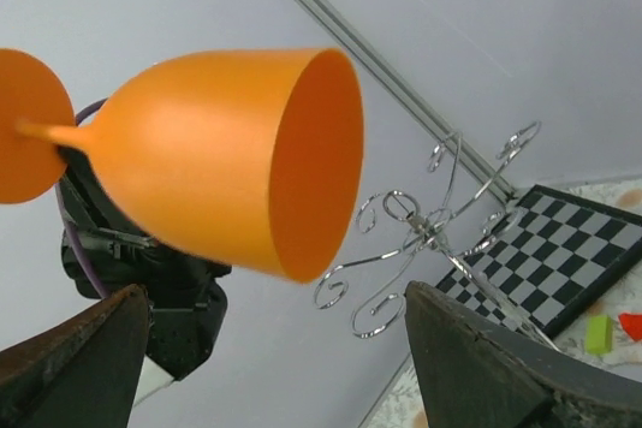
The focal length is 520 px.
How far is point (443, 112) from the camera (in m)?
1.003
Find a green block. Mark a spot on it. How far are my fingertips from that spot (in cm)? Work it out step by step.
Where the fingertips would meet: at (276, 291), depth ≈ 14.9 cm
Green block: at (601, 324), depth ≈ 63.6 cm
Ahead = object depth - fingertip depth = 63.6 - 14.9 = 48.7 cm
Right of the fingertips ≈ 39.9 cm
Down from the fingertips ≈ 10.1 cm
Total distance = √(ahead² + right² + down²) = √(48.7² + 39.9² + 10.1²) = 63.8 cm
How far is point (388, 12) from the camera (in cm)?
87.0
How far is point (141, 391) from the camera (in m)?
0.472
